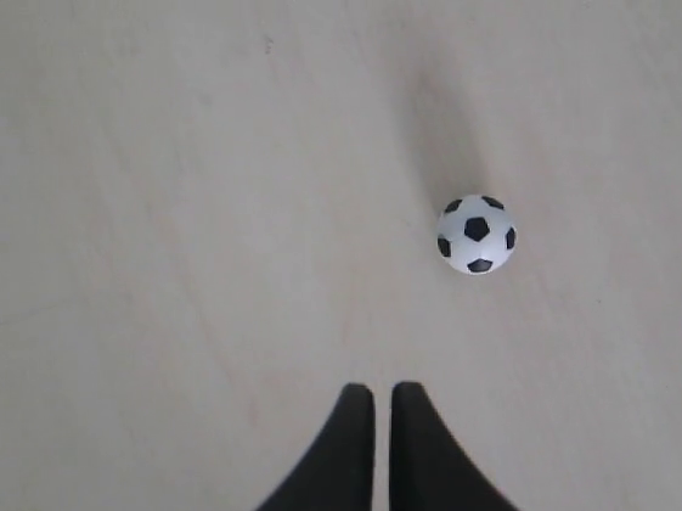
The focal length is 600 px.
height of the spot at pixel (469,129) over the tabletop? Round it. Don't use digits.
Zero centimetres.
